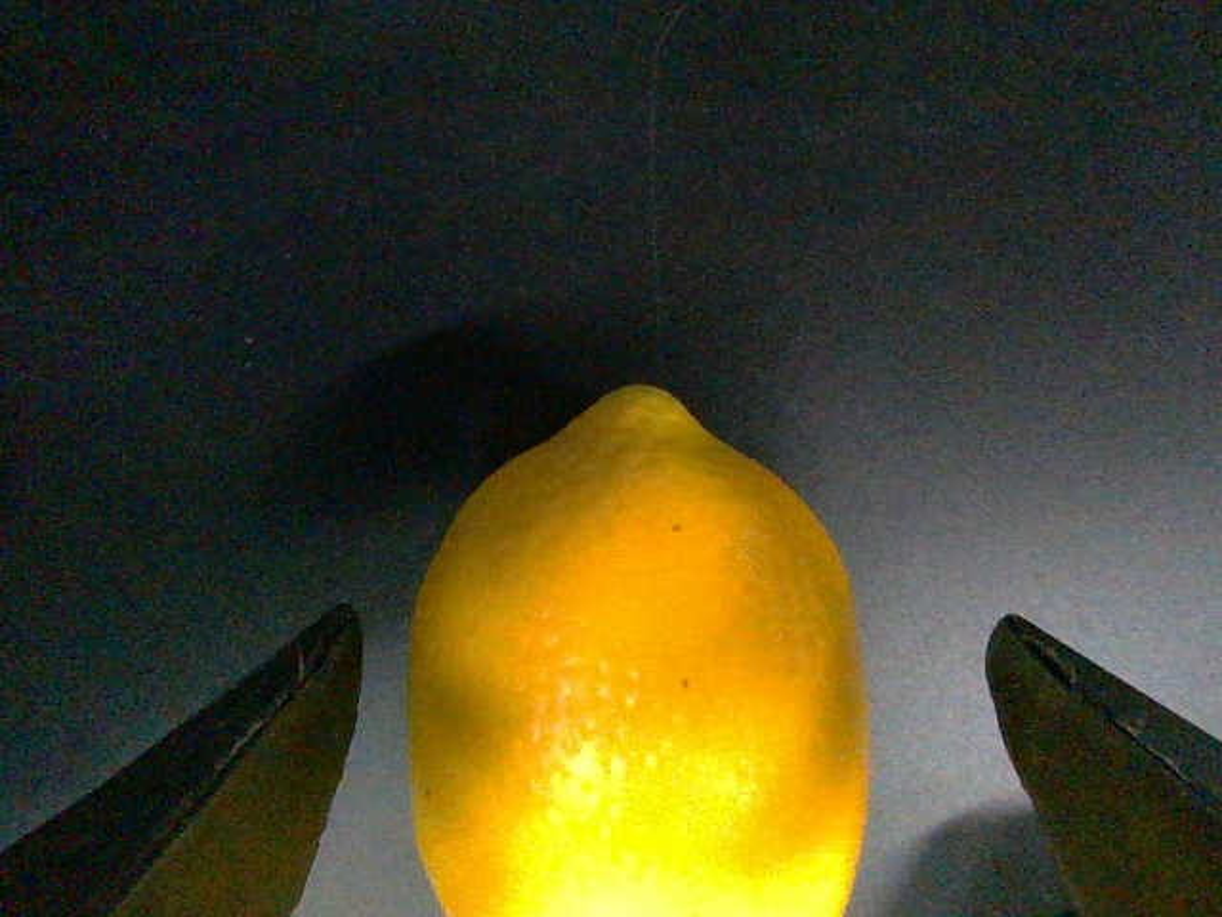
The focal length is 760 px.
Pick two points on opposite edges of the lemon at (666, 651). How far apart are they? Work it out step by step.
Actual size ≈ 5.6 cm
Endpoints: (411, 651), (860, 651)
Size in pixels = 860 - 411 = 449 px
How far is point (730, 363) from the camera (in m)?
0.142
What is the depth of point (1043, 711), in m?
0.089
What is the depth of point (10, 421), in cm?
14.2
